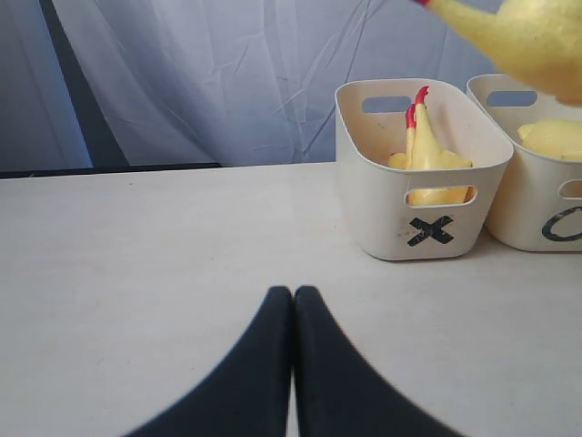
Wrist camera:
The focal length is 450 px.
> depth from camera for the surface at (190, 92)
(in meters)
0.854 m.
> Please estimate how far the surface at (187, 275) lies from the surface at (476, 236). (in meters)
0.358 m.
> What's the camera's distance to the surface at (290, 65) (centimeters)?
79.6 cm.
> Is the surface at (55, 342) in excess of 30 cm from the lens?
Yes.
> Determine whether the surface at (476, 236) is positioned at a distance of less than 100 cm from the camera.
Yes.
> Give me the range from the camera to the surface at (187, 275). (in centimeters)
54.2 cm.
